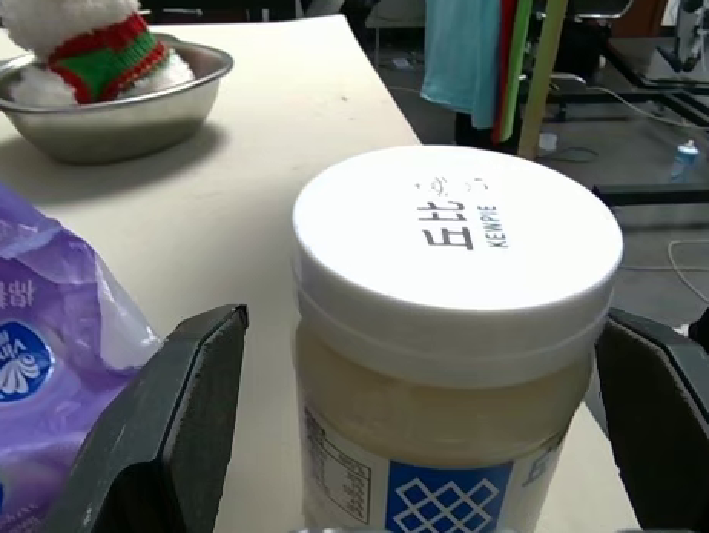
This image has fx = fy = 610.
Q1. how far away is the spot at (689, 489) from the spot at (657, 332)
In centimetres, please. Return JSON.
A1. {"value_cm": 2.5}

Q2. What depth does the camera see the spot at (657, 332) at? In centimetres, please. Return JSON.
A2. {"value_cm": 8.9}

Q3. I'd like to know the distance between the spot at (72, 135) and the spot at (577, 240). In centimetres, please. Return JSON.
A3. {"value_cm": 32.1}

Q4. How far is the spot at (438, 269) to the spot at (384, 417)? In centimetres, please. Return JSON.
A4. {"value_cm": 2.4}

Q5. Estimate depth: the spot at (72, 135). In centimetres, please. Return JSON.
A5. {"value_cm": 34.2}

